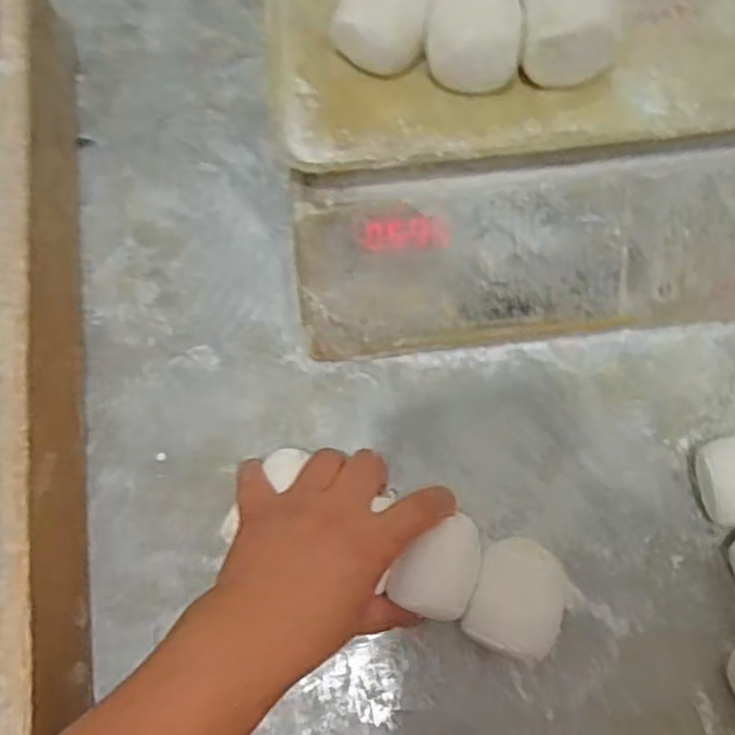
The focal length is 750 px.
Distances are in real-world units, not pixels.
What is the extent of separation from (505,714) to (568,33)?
0.365m

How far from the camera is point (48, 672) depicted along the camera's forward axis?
0.369 metres

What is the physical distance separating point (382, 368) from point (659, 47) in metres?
0.245

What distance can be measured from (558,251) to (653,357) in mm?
95

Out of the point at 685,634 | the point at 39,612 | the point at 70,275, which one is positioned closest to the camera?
the point at 39,612

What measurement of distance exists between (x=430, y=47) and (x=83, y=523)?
0.338m

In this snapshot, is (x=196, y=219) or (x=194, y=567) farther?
(x=196, y=219)

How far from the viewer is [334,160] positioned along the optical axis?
16.65 inches

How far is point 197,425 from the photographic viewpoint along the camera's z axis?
47.7cm

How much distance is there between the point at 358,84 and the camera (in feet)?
1.460

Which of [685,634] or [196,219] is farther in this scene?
[196,219]

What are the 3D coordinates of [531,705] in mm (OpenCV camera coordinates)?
(93, 191, 406)

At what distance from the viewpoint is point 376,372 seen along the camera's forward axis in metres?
0.486

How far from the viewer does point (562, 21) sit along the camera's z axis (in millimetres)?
397

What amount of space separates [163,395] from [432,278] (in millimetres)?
187

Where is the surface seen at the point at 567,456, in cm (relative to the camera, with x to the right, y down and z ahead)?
(12.3, 5.6, 45.7)

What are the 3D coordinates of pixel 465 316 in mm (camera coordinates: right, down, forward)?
(61, -30, 472)

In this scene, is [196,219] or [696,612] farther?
[196,219]

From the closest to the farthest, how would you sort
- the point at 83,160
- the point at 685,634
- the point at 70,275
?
the point at 685,634 → the point at 70,275 → the point at 83,160

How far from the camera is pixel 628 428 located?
0.466 m

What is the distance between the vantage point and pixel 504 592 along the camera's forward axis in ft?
1.293

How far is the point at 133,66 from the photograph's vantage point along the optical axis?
0.584 metres

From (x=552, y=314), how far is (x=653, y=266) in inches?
2.59
